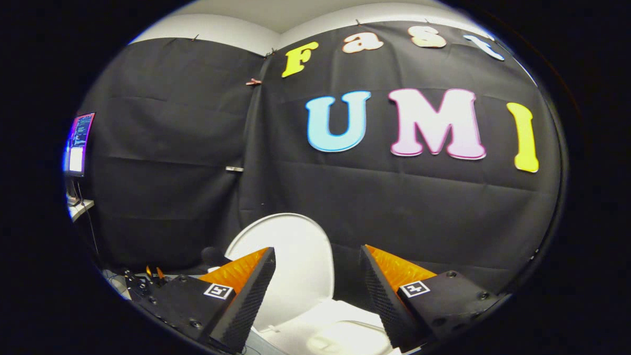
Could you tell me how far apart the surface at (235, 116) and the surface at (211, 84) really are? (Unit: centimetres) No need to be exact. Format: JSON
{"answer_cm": 36}
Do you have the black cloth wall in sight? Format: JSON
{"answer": true}
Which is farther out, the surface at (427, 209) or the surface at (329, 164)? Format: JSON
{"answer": "surface at (329, 164)"}
